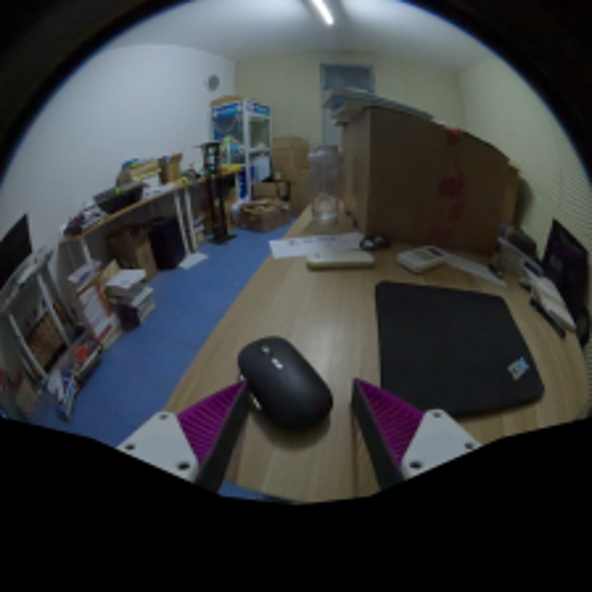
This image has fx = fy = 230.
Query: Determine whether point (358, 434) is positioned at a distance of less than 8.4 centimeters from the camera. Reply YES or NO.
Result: NO
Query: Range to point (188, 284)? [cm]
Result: 175.3 centimeters
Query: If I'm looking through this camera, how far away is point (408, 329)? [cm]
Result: 24.7 centimeters
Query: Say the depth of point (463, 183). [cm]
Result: 37.2 centimeters
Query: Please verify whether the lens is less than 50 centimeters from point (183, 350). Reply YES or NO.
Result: NO
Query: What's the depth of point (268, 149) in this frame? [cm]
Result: 304.5 centimeters
